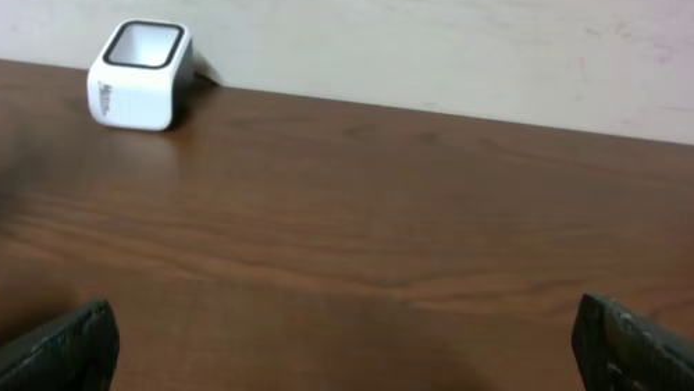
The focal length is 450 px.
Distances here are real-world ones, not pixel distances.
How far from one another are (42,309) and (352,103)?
16.70 inches

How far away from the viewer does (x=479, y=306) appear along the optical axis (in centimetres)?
32.8

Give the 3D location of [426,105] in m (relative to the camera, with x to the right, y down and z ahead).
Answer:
(0.105, -0.121, 0.597)

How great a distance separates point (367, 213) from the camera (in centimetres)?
40.4

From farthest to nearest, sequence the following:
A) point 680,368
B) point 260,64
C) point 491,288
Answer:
point 260,64, point 491,288, point 680,368

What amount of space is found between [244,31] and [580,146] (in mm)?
449

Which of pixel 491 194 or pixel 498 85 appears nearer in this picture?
pixel 491 194

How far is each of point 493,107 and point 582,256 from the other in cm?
26.5

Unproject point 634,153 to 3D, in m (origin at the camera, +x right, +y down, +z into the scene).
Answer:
(0.368, -0.054, 0.579)

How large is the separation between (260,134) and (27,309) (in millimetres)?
282

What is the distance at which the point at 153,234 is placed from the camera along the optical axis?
348 mm

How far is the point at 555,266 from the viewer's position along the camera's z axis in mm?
376

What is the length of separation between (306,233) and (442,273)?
0.369 feet

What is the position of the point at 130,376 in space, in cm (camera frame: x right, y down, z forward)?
(-12.1, 10.0, 25.2)

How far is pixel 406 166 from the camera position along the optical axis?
1.575ft

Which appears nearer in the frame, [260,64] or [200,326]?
[200,326]

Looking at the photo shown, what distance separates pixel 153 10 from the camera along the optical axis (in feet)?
1.772

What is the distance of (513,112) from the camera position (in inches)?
23.49

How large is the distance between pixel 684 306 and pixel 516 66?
1.071 ft

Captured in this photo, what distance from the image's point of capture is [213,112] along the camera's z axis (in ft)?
1.745

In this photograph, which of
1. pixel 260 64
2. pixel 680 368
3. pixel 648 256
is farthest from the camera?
pixel 260 64

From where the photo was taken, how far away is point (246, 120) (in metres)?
0.522

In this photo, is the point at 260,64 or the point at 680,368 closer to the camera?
the point at 680,368
